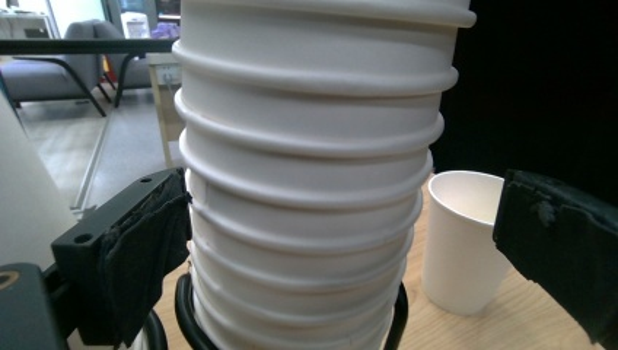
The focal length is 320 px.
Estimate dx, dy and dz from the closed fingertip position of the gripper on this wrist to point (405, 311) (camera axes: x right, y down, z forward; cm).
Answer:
(3.3, 5.3, 2.6)

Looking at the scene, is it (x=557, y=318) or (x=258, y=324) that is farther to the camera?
(x=557, y=318)

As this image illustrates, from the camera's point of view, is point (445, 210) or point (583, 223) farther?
point (445, 210)

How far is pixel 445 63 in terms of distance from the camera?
0.223ft

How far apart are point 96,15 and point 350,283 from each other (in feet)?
15.250

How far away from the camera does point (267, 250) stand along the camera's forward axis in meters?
0.074

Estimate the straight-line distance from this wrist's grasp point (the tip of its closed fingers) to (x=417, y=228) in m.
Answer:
0.320

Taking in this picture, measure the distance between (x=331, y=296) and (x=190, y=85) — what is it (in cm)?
6.1

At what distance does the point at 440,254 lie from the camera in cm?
26.9

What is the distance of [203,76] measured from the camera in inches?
2.55

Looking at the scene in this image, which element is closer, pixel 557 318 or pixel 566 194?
pixel 566 194

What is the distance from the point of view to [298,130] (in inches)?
2.42

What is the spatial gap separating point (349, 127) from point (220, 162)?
29mm

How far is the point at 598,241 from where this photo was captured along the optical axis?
0.065 meters

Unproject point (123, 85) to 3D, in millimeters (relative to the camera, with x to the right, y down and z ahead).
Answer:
(-1798, -870, 3047)

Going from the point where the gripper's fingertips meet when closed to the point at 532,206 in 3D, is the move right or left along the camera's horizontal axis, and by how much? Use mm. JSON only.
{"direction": "right", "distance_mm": 47}

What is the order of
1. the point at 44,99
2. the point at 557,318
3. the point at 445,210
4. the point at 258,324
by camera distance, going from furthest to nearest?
the point at 44,99 > the point at 557,318 > the point at 445,210 > the point at 258,324

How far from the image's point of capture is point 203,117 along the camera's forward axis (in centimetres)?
6.9

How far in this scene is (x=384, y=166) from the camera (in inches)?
2.69

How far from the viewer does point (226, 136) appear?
0.065m

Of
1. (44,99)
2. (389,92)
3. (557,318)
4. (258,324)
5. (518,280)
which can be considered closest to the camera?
(389,92)

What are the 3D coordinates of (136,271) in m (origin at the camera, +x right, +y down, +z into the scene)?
(-0.038, 0.021, 0.069)

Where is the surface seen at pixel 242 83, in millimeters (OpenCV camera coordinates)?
(-13, -17, 60)

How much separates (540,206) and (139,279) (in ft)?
0.315

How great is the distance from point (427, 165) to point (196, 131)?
5.7 cm

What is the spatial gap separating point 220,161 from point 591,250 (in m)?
0.082

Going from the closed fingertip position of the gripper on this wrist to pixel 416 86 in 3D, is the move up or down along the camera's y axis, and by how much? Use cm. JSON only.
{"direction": "up", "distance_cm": 2.5}
